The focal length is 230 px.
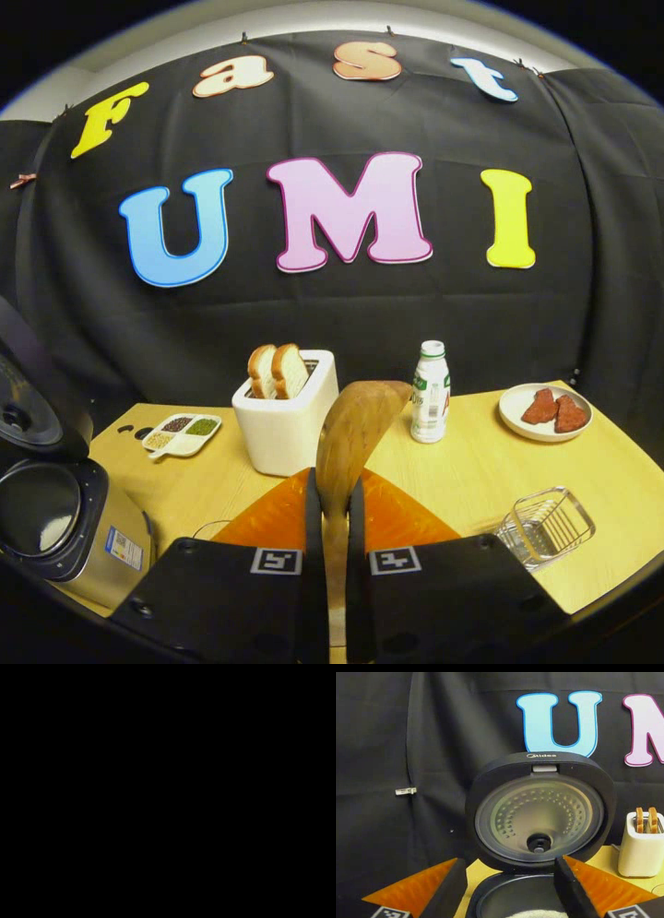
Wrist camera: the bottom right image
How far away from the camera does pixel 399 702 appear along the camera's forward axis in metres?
0.852

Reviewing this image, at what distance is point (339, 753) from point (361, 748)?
10.3cm

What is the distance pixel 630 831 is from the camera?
21.63 inches

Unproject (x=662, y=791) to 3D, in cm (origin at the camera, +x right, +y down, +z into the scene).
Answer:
(62.4, 1.5, 71.7)

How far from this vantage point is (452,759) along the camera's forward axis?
944 mm

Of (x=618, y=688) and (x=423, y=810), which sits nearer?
(x=618, y=688)

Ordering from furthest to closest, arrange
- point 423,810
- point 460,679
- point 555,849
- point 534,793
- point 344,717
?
1. point 423,810
2. point 460,679
3. point 344,717
4. point 555,849
5. point 534,793

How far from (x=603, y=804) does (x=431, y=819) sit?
85.6cm

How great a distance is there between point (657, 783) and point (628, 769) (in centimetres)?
14.2

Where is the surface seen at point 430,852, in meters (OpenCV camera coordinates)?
(-0.342, 0.334, 1.068)

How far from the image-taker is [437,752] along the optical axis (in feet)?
3.124

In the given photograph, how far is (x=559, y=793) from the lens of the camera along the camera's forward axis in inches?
12.84

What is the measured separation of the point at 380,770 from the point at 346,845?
0.375m

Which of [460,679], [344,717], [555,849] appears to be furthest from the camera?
[460,679]

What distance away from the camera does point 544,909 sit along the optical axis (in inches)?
16.46

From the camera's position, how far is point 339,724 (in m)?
0.619

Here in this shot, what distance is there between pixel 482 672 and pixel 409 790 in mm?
668

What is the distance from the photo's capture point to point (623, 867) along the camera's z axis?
0.562m

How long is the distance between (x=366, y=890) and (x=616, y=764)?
1159 mm

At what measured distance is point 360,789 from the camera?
2.449 ft

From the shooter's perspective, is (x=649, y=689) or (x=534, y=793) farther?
(x=649, y=689)

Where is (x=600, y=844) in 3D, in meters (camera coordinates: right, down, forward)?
(0.176, 0.108, 0.373)

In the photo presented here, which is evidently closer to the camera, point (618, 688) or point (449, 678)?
point (618, 688)
